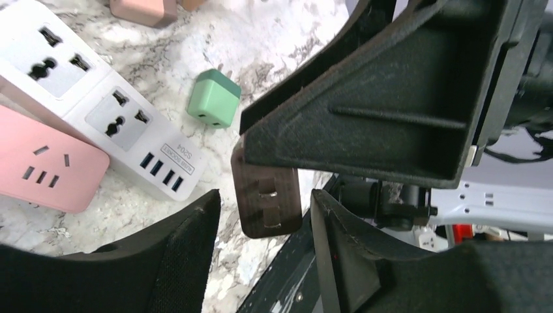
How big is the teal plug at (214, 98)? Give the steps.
True span ≈ 5.0 cm
Edge pixels: (206, 123), (223, 74)
Span in pixels = sqrt((223 - 206)^2 + (123 - 74)^2) = 52 px
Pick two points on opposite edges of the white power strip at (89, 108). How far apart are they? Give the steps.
True span ≈ 5.1 cm
Edge pixels: (67, 133), (119, 75)
Span in pixels = sqrt((119 - 67)^2 + (133 - 75)^2) = 78 px
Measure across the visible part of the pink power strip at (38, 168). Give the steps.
True span ≈ 4.3 cm
Edge pixels: (25, 199), (56, 130)
Span in pixels = sqrt((56 - 25)^2 + (199 - 130)^2) = 76 px
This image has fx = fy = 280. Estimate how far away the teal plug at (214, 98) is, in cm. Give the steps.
Distance from the camera = focal length * true span / span in pixels = 280 * 5.0 / 52 = 26.9 cm
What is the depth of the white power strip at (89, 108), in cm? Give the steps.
Distance from the camera = focal length * true span / span in pixels = 280 * 5.1 / 78 = 18.3 cm
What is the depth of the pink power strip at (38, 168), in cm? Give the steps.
Distance from the camera = focal length * true span / span in pixels = 280 * 4.3 / 76 = 15.8 cm
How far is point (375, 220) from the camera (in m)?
0.424
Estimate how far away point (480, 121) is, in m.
0.111
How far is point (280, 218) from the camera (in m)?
0.119
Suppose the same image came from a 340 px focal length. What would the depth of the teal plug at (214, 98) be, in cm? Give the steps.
Distance from the camera = focal length * true span / span in pixels = 340 * 5.0 / 52 = 32.7 cm
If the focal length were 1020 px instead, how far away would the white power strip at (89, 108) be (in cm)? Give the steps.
Distance from the camera = focal length * true span / span in pixels = 1020 * 5.1 / 78 = 66.7 cm
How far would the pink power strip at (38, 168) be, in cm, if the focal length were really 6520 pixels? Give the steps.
Distance from the camera = focal length * true span / span in pixels = 6520 * 4.3 / 76 = 368.9 cm
